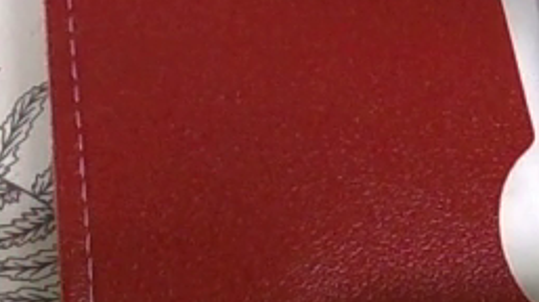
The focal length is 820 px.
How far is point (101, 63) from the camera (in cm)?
10.0
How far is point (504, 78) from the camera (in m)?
0.105
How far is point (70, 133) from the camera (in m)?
0.097
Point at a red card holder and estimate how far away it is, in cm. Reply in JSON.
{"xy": [279, 265], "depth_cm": 9.4}
